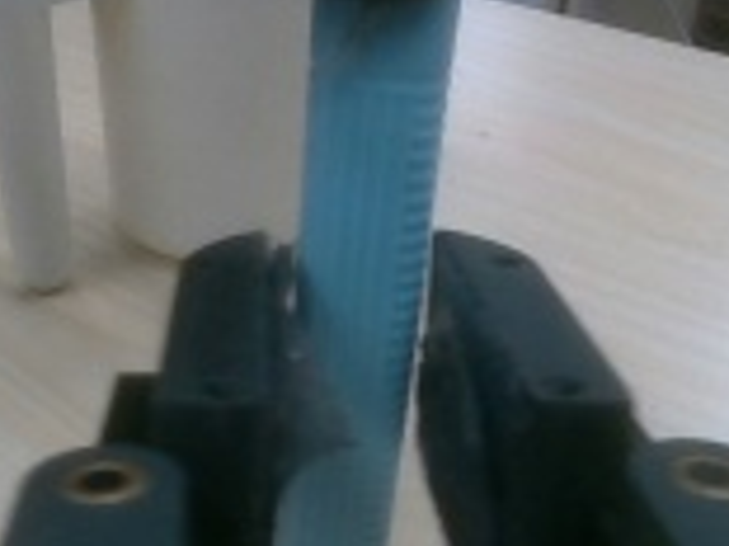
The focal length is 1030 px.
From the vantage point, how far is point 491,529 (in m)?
0.076

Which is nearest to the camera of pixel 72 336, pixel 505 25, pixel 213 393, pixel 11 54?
pixel 213 393

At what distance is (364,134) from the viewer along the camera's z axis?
81mm

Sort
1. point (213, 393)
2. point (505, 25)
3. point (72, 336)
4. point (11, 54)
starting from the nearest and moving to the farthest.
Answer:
point (213, 393) → point (11, 54) → point (72, 336) → point (505, 25)

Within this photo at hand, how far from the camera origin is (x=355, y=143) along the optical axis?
8.1 cm

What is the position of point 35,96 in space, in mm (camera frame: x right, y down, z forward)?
(-88, -47, 266)

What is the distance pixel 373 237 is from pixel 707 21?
1.764 metres

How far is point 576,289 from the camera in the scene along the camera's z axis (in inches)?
12.64

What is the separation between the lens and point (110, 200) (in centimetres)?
33.0

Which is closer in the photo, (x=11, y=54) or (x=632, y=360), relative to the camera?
(x=11, y=54)

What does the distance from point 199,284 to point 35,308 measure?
0.225 meters

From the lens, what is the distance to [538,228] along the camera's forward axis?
1.153ft

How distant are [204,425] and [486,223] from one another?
28.8 cm

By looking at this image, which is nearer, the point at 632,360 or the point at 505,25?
the point at 632,360

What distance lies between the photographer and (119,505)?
0.064 metres

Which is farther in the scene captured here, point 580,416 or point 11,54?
point 11,54

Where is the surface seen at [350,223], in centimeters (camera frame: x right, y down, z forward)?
(-0.1, -0.4, 8.3)

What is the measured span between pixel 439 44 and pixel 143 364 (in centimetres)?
21.1

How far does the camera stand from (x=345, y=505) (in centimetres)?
9.1

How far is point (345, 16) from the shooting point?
0.078 meters

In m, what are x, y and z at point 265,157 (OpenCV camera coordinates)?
(-0.030, -0.034, 0.303)

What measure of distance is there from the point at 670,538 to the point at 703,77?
0.445 metres
